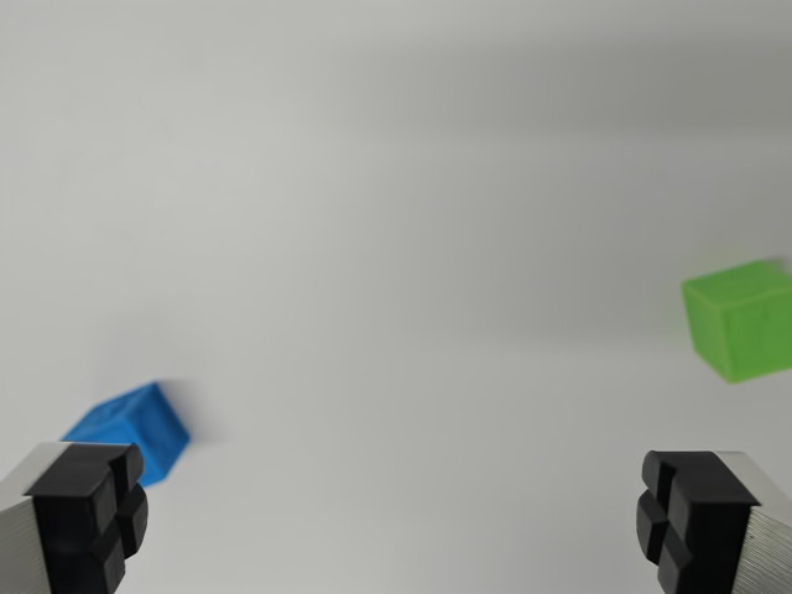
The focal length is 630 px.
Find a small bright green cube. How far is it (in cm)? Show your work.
Location: (741, 319)
Edge pixels: (733, 268), (756, 377)
Apparent size = √((756 - 733)² + (377 - 268)²) = 111 px
Real size ≈ 7.2 cm
Distance from the camera = focal length × real size / apparent size = 630 × 7.2 / 111 = 40.9 cm
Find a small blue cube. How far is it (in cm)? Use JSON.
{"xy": [134, 427], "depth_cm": 40.8}
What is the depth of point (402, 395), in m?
0.456
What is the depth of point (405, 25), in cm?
38.0
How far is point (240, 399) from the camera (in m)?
0.459
